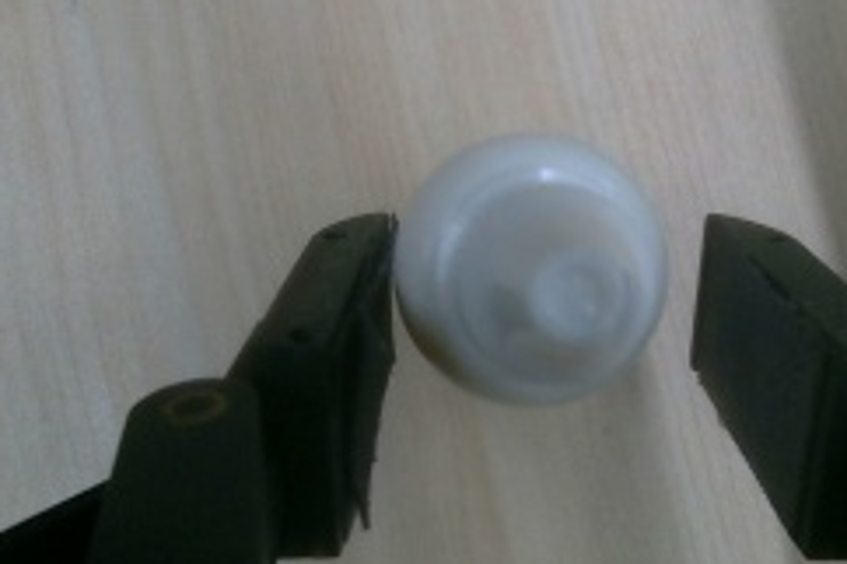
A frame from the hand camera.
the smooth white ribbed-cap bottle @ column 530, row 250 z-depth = 10.3 cm
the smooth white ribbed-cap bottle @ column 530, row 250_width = 3.3 cm
